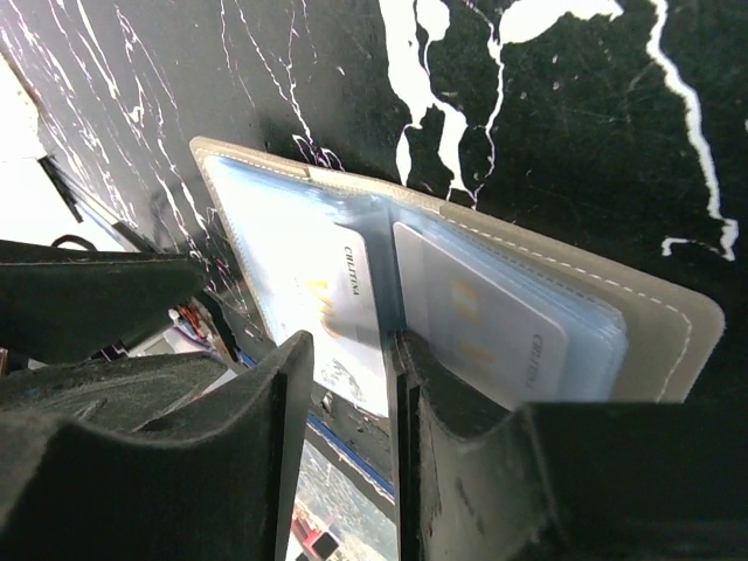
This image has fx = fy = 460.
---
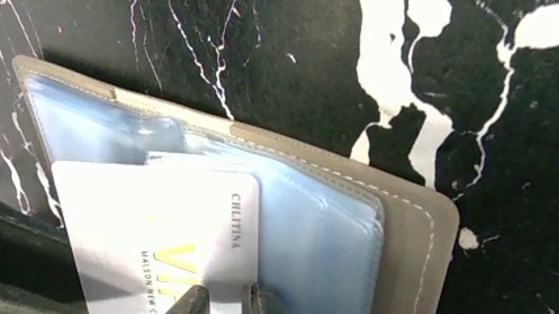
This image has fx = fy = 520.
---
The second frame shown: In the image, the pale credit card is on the left.
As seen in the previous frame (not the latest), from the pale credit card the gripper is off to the left.
